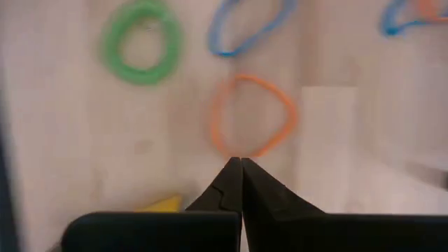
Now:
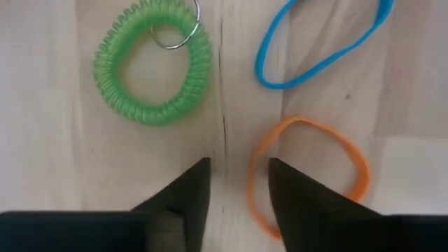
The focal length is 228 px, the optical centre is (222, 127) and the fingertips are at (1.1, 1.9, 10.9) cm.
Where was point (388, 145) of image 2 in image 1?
[305, 91]
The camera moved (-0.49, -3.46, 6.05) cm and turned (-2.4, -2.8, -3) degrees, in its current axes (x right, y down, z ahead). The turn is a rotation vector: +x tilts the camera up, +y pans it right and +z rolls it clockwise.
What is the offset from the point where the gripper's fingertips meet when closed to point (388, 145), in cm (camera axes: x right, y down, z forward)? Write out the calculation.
Match in image 1: (305, 91)
Lens distortion: small
Without the rotation = (305, 91) rotated by (2.4, 2.8, 3) degrees = (321, 85)
Shift in x = 321 − 388 = -67 px
Pixels from centre = 321 − 222 = 99 px
Depth = (focal length × move right − pixels from centre × move ahead) / shift = (228 × (-0.49) − 99 × 6.05) / (-67) = (-111.72 − 598.95) / (-67) = -710.67 / (-67) = 10.6 cm
Right of the camera = (x − centre x) × depth / focal length = (388 − 222) × 10.6 / 228 = 7.7 cm
Down from the camera = (y − centre y) × depth / focal length = (145 − 127) × 10.6 / 228 = 0.8 cm
Offset = (right, down, depth) − fingertips = (7.7, 0.8, 10.6) − (1.1, 1.9, 10.9) = (6.6, -1.1, -0.3) cm
Between the fingers? no
